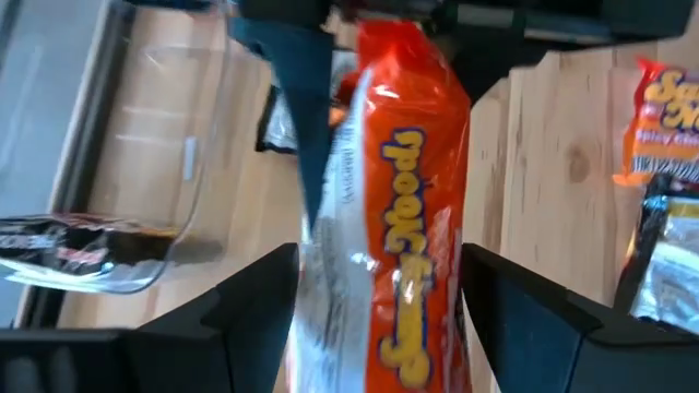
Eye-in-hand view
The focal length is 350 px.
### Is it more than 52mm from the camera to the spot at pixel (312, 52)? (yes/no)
yes

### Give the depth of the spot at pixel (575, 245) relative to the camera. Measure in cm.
Approximately 31.2cm.

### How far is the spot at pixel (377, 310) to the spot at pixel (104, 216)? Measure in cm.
roughly 37.6cm

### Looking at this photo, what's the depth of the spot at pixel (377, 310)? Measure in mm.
78mm from the camera.

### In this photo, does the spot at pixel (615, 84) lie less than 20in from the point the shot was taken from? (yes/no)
yes

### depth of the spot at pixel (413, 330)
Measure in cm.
Roughly 7.7cm.

